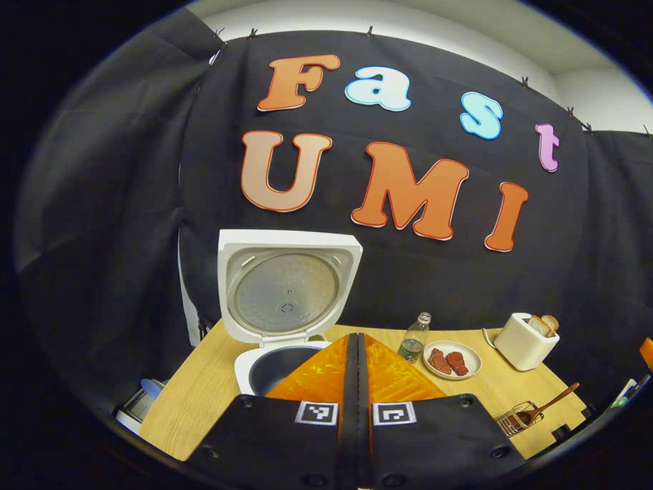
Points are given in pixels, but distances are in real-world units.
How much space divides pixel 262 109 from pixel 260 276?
70.5 centimetres

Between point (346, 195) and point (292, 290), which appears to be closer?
point (292, 290)

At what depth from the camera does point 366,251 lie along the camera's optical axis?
75.1cm

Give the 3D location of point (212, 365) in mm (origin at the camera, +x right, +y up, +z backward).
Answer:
(-308, -351, -470)

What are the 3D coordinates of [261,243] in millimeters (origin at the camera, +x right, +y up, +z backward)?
(-85, 1, -291)

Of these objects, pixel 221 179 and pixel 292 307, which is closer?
pixel 292 307

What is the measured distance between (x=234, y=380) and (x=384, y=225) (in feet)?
2.21

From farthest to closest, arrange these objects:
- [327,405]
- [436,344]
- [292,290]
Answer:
[436,344] > [292,290] > [327,405]

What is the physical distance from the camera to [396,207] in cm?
69.8

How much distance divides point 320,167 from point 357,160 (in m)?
0.12

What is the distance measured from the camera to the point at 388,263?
2.467 feet

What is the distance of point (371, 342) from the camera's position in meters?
0.13

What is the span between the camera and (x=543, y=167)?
570mm

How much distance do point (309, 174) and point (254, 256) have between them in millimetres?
489

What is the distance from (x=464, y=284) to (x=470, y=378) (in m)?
0.41

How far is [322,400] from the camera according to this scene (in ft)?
0.25

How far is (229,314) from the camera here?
0.33 metres

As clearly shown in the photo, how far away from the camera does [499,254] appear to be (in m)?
0.69

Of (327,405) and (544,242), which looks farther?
(544,242)

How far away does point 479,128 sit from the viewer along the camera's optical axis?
0.59 metres

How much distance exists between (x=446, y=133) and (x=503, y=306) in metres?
0.83

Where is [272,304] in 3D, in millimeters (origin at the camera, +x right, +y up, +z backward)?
(-93, -112, -369)

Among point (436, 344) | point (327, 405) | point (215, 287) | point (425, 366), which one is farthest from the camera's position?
point (215, 287)
